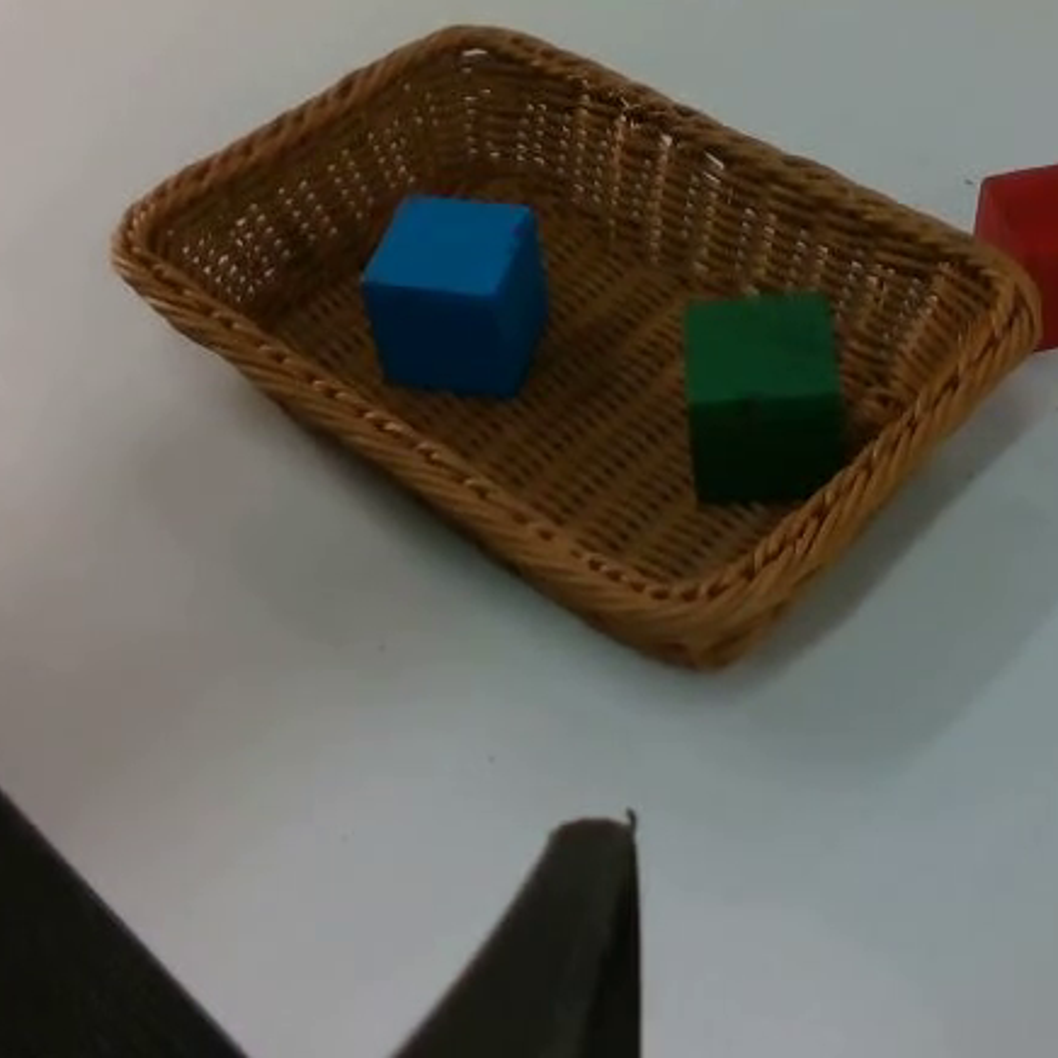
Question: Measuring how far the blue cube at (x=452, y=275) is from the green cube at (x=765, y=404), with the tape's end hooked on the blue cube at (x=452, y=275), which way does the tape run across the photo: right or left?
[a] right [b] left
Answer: a

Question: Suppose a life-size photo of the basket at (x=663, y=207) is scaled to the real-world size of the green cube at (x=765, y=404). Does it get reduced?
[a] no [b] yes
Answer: b

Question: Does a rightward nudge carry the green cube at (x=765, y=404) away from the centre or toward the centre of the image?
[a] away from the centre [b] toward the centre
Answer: a

